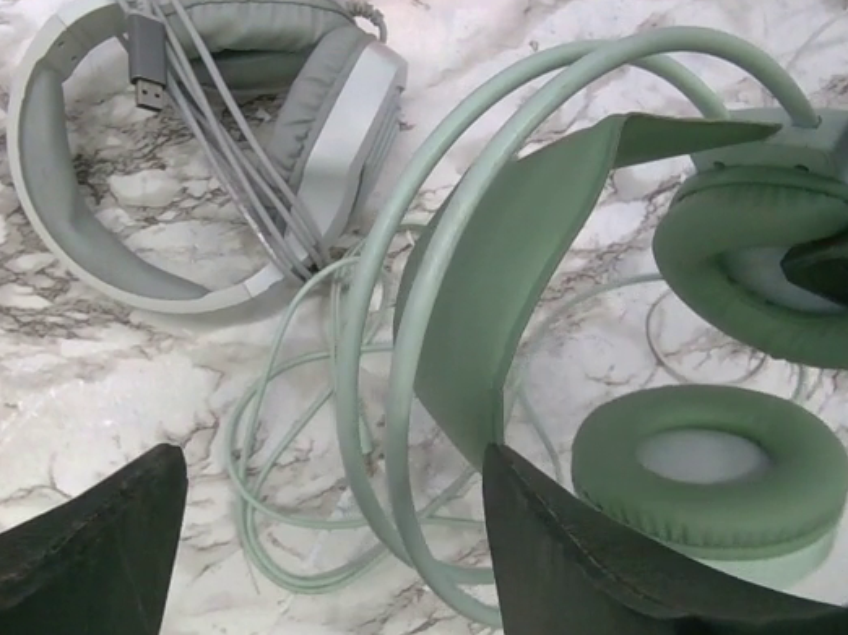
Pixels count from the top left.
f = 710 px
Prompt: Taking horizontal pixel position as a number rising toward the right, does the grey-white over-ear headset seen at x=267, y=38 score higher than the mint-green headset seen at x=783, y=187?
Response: No

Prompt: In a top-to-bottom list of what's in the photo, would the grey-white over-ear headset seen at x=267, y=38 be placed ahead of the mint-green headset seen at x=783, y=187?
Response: Yes

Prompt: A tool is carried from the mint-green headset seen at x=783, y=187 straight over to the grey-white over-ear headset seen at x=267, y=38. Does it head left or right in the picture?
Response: Left

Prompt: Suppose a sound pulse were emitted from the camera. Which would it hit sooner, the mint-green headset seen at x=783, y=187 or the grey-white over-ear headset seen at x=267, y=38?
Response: The mint-green headset

